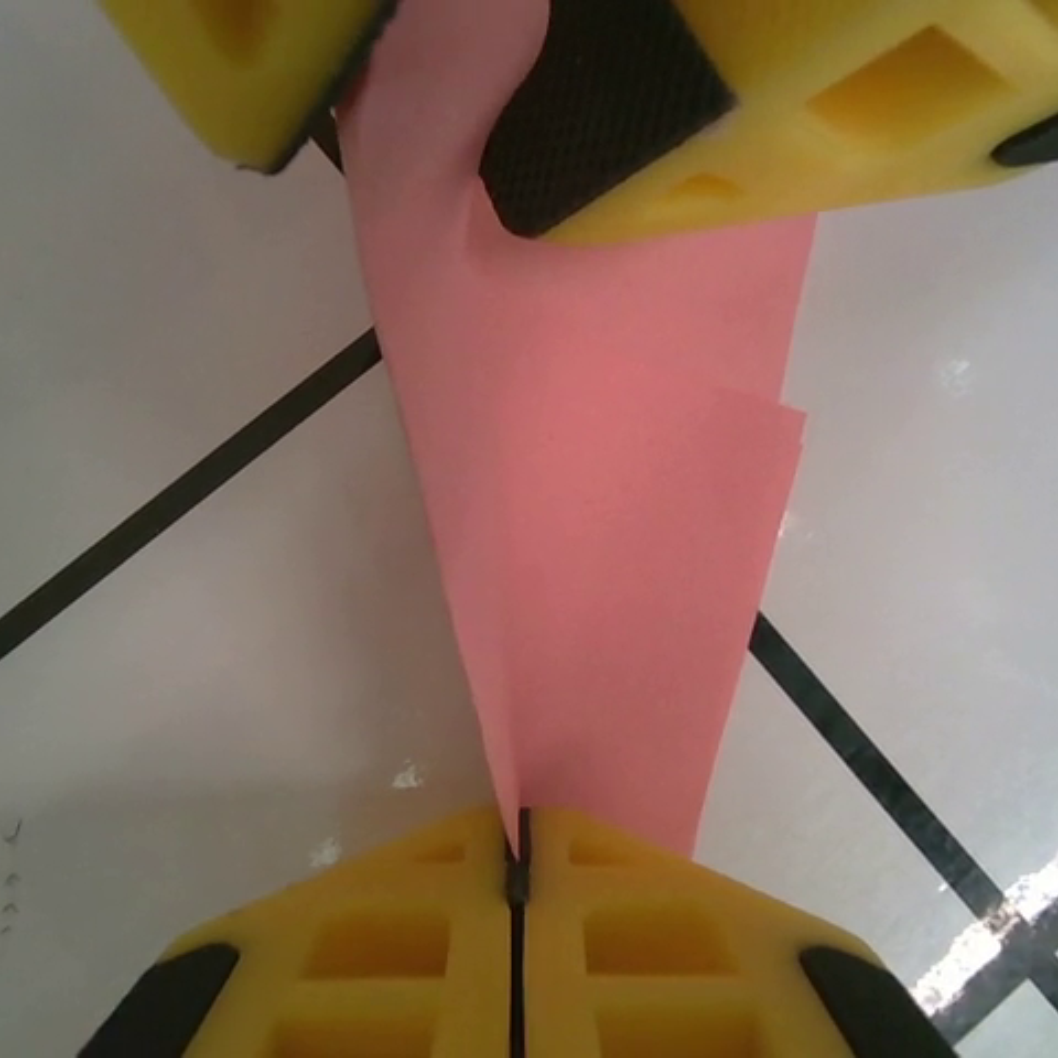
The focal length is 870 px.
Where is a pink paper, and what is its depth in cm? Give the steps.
Location: (607, 446)
Edge pixels: (406, 425), (801, 425)
Size in the image = 801 - 406 = 395 px
Real size ≈ 4.7 cm
Depth = focal length · real size / size in the image = 870 · 4.7 / 395 = 10.4 cm
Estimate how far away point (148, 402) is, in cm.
10.5
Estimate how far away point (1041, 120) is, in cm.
5.7
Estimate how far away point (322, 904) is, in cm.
7.1
